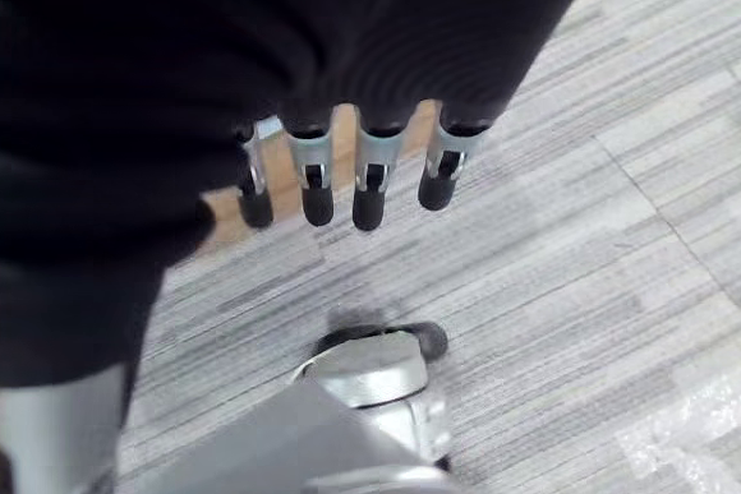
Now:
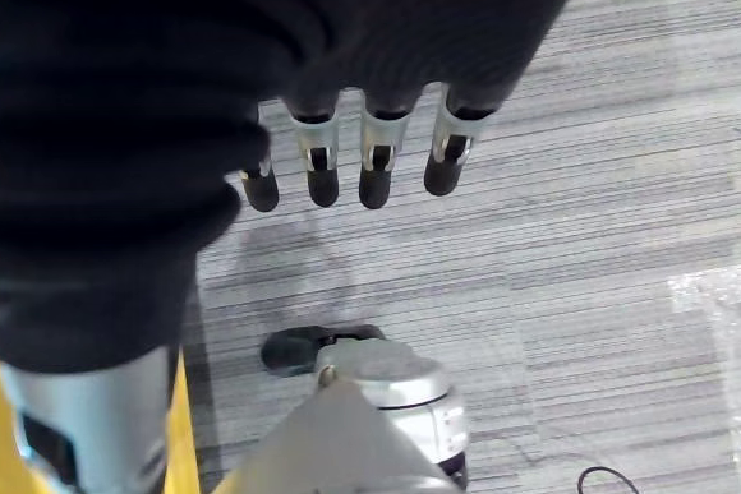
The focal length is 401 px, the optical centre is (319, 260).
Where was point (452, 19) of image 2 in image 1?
on the gripper
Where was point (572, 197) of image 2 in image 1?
[473, 368]
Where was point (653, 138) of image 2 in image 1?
[532, 283]
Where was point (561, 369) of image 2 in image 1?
out of view
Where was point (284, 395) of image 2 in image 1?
out of view
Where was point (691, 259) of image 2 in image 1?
[631, 404]
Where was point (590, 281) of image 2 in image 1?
[528, 462]
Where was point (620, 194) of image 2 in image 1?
[521, 352]
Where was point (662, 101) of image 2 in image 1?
[527, 243]
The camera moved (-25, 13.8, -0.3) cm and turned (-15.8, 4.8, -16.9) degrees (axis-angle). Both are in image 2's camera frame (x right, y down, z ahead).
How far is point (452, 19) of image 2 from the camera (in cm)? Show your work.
In image 1: it moves with the camera, so can't triangulate
Depth ≈ 7.0 cm
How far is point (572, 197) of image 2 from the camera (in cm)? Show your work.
In image 1: (473, 368)
Lens distortion: small
Corrected for the turn = (473, 368) rotated by (15.8, -4.8, 16.9) degrees = (410, 287)
Parallax in x = 410 - 572 = -162 px
Pixels from centre = 410 - 319 = 91 px
Depth = (focal length × move right - pixels from centre × move ahead) / parallax = (401 × (-25) - 91 × (-0.3)) / (-162) = (-10025 - (-27.3)) / (-162) = -9997.7 / (-162) = 61.7 cm
